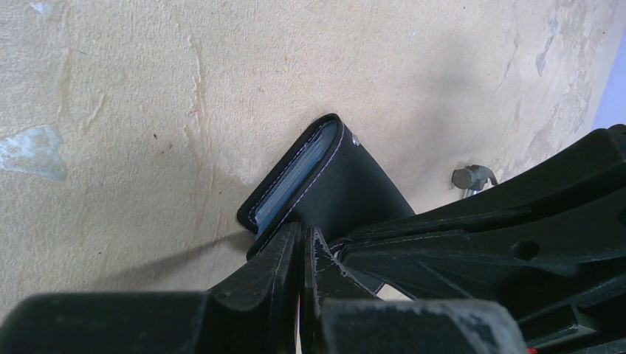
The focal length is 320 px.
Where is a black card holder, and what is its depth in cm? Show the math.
Position in the image: (327, 188)
Opposite edges: (298, 138), (332, 240)
Size in the image = √((332 − 298)² + (240 − 138)²) = 108 px
Actual size ≈ 5.9 cm
Distance = focal length × actual size / size in the image = 320 × 5.9 / 108 = 17.5 cm
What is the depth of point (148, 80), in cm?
10.9
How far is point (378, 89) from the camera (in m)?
0.184
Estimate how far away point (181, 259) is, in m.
0.136
